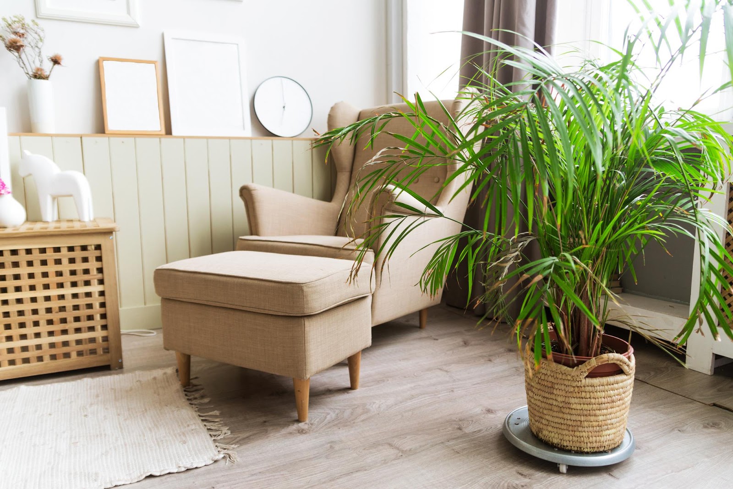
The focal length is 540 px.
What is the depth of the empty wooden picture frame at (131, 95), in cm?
235.4
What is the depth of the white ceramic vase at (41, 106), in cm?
217.2
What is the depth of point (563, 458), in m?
1.206
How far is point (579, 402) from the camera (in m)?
1.182
